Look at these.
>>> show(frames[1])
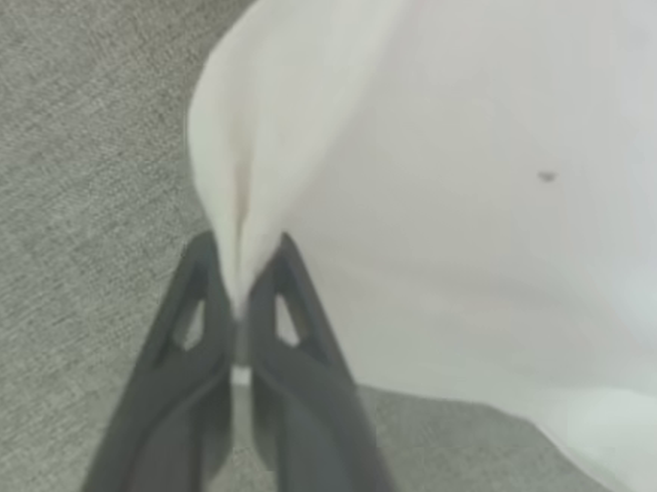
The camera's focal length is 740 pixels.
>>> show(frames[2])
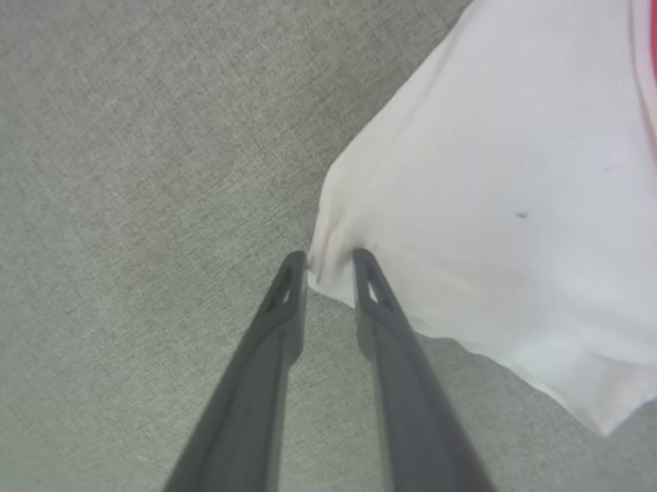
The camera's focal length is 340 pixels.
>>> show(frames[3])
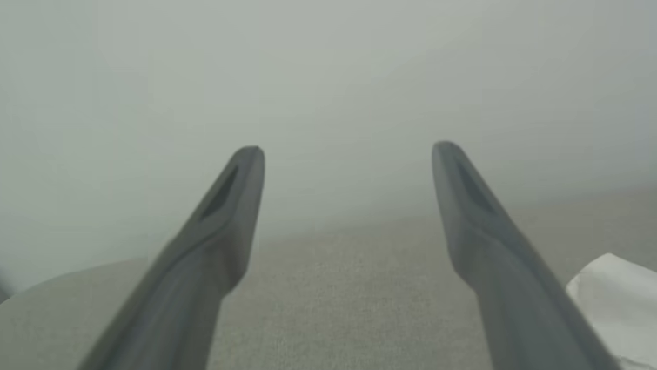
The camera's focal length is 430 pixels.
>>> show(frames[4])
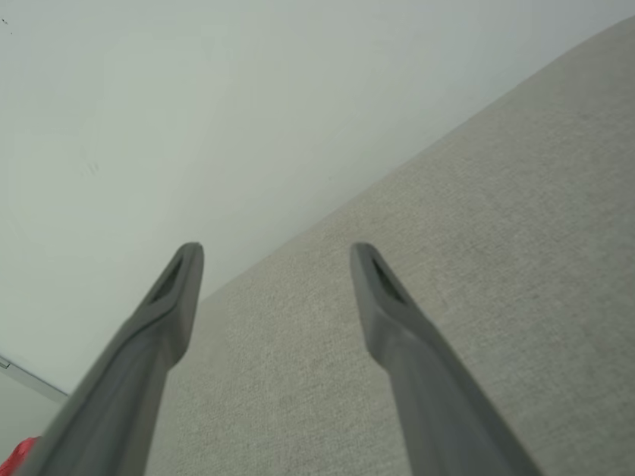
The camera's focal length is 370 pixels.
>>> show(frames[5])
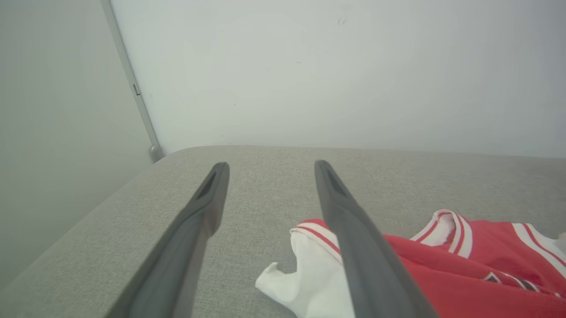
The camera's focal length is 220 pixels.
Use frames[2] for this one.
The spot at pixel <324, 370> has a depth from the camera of 13.1 cm.
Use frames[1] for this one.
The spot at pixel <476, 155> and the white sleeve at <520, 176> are 0.9 cm apart.
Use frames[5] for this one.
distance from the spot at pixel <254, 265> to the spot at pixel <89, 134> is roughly 64.9 cm
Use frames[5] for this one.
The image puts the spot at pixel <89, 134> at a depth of 58.9 cm.
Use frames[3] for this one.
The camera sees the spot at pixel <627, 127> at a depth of 58.4 cm.
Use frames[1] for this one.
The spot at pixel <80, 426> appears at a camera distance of 16.4 cm.
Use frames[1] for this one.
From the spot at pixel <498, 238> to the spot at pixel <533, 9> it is 4.3 cm.
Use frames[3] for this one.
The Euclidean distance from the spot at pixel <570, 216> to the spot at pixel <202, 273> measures 42.4 cm.
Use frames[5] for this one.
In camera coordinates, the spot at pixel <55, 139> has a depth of 50.6 cm.
